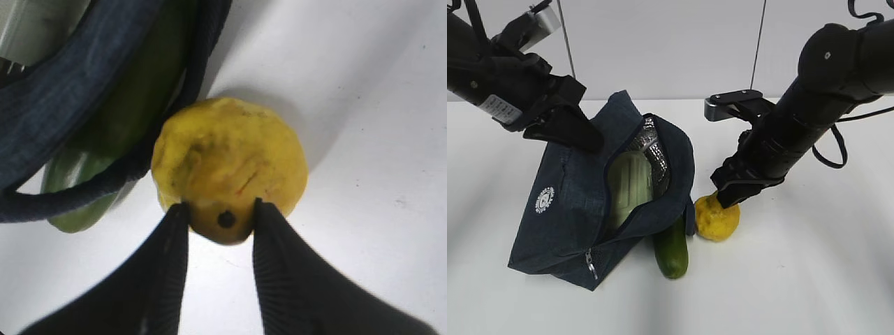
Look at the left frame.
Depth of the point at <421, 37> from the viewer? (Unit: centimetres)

17.5

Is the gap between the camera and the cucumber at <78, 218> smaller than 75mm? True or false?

false

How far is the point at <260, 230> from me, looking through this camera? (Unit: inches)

4.1

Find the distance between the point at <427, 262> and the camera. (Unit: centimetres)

18.5

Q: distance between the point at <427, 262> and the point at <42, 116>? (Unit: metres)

0.195

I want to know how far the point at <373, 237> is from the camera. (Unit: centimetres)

19.0

